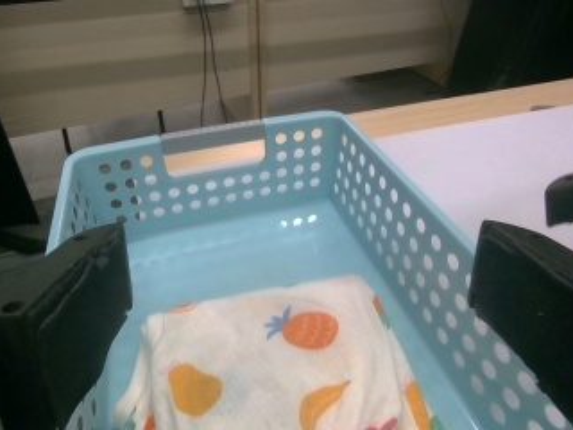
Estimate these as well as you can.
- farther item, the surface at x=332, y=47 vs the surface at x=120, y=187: the surface at x=332, y=47
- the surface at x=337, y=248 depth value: 12.2 inches
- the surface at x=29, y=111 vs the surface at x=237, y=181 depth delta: 35.3 inches
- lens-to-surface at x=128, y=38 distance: 47.6 inches
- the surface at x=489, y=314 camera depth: 3.5 inches
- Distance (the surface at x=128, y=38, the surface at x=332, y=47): 30.9 inches
